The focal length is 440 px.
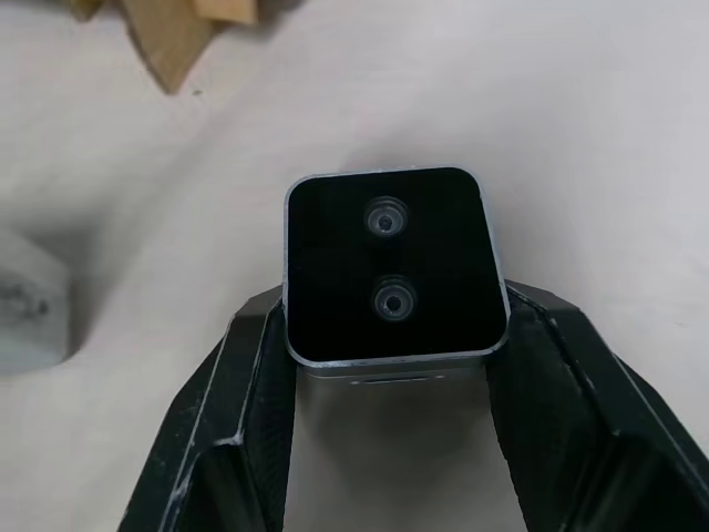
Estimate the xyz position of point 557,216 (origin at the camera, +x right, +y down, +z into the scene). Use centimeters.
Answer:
(5.4, -1.2, 11.4)

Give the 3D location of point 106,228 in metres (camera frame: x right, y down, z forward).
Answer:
(-0.065, -0.010, 0.118)

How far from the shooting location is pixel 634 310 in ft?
0.34

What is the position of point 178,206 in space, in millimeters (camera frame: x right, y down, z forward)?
(-47, -16, 120)

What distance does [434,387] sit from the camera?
92 mm

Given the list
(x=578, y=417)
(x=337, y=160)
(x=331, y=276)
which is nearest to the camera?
(x=578, y=417)

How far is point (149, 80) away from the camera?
14.1cm

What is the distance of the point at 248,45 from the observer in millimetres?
145

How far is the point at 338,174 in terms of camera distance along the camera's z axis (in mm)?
91

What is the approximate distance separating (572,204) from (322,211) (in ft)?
0.23

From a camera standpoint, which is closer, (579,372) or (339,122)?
(579,372)

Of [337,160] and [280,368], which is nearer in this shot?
[280,368]

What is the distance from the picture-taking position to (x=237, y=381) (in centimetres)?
6.5

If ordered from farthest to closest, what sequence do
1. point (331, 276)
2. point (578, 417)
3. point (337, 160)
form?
point (337, 160) > point (331, 276) > point (578, 417)

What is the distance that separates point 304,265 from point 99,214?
7.0cm

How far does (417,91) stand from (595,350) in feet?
0.32

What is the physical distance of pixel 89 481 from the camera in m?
0.09

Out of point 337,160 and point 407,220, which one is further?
point 337,160

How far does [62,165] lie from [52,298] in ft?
0.16

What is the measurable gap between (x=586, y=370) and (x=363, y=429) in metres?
0.04

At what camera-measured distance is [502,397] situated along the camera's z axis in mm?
80

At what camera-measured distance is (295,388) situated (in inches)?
3.59
